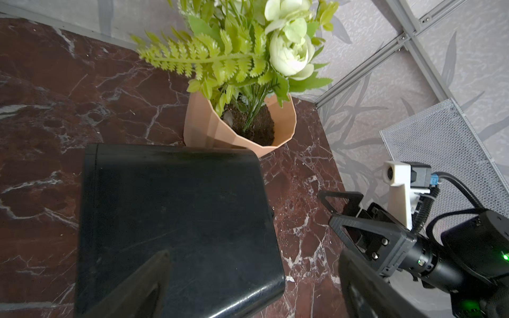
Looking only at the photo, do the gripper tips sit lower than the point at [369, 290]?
No.
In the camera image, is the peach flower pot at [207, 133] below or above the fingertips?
The peach flower pot at [207, 133] appears above the fingertips in the camera image.
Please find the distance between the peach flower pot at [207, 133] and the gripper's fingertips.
Around 22.2 centimetres to the peach flower pot at [207, 133].
